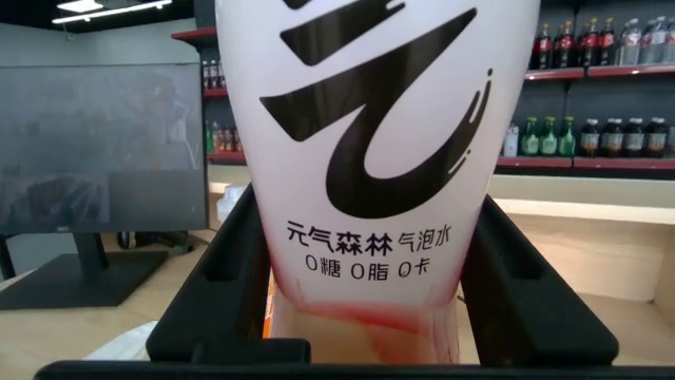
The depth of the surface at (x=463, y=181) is 0.070m.
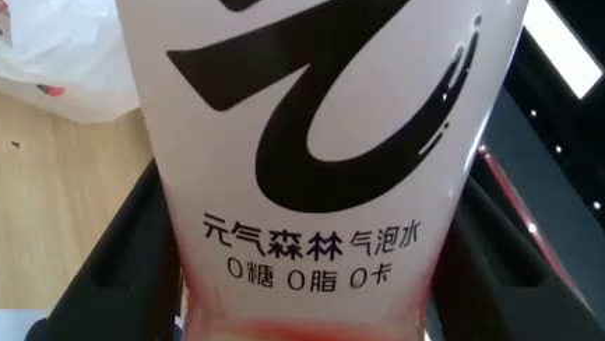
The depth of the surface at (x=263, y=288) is 0.082m.
